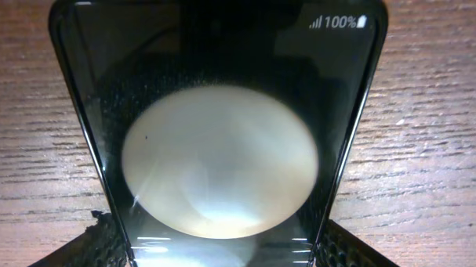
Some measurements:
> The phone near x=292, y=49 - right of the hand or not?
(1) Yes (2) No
(1) Yes
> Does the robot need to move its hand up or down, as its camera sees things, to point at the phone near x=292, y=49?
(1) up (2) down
(1) up
